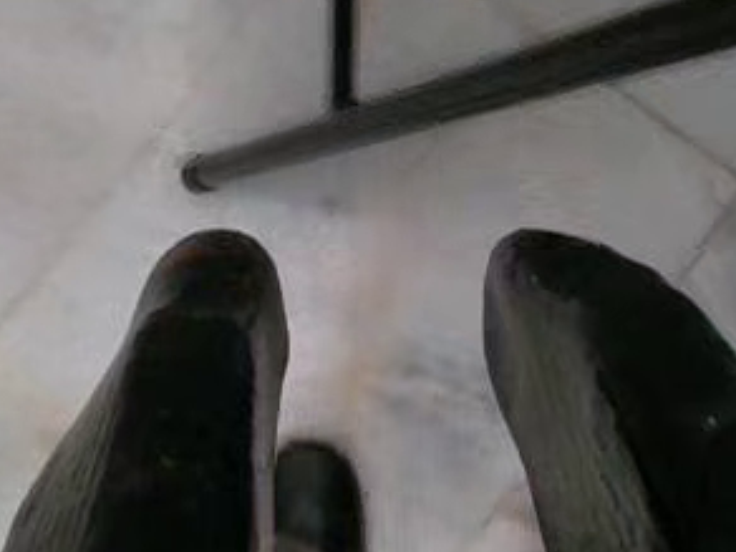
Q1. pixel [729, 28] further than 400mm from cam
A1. no

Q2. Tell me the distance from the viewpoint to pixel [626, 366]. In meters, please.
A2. about 0.074m

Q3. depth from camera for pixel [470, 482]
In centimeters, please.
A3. about 65.3cm

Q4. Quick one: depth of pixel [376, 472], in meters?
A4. about 0.651m

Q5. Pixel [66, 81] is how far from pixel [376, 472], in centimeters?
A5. about 31.8cm

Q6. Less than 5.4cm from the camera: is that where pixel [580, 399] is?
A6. no

